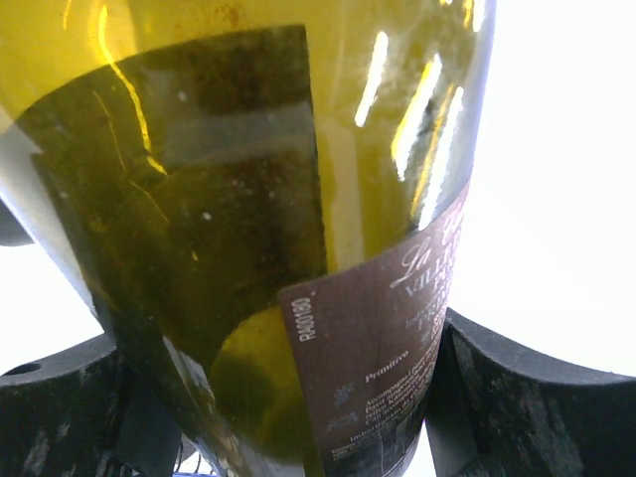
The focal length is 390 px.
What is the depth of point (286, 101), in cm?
4.4
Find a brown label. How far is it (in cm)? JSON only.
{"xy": [365, 323], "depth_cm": 6.1}
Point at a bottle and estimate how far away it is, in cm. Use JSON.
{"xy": [239, 173], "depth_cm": 4.7}
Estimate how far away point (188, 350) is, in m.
0.064
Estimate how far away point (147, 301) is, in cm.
6.0
